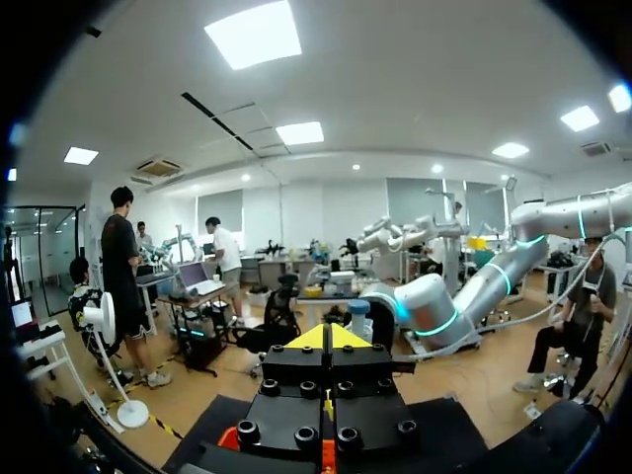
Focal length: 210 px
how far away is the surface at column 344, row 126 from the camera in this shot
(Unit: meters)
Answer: About 2.527 m from the camera.
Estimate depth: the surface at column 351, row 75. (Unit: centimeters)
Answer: 143.2 cm or so.
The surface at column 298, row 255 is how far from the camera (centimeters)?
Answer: Estimated at 407.8 cm.
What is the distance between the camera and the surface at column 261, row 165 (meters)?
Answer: The surface at column 261, row 165 sits about 3.549 m away.
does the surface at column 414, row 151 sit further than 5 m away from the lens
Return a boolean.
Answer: false
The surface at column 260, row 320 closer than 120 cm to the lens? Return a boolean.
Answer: false
